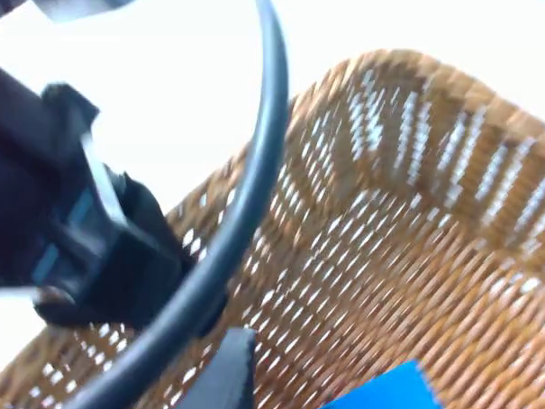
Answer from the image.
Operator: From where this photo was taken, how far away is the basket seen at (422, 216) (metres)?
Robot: approximately 0.392 metres
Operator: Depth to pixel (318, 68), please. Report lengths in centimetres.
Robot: approximately 53.5 centimetres
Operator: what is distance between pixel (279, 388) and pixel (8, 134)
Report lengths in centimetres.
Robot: approximately 24.0 centimetres
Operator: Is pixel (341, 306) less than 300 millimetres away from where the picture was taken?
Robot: no
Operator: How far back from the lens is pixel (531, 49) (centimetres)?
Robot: approximately 52.4 centimetres
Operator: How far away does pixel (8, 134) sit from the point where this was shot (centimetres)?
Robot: approximately 15.0 centimetres
